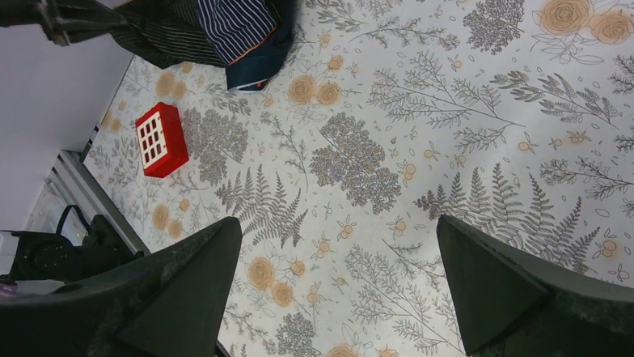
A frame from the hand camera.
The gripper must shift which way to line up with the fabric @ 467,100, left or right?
Right
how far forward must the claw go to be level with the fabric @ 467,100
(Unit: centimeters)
20.6 cm
